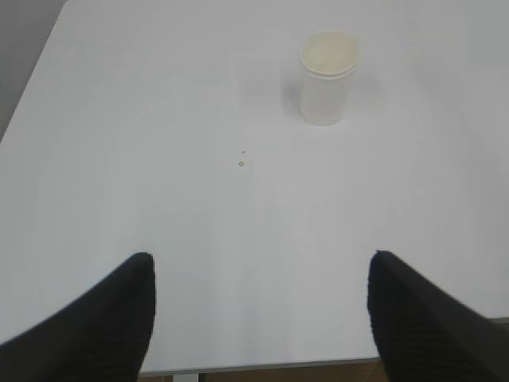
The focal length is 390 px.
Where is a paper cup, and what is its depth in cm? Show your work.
Position in the image: (329, 55)
Edges: (313, 124), (334, 30)
Apparent span = sqrt((334 - 313)**2 + (124 - 30)**2) = 96 px
True span ~ 10.8 cm
Distance = focal length * true span / apparent span = 390 * 10.8 / 96 = 43.9 cm
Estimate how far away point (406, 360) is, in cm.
8.8
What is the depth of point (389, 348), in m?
0.097
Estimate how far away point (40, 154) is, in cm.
46.5
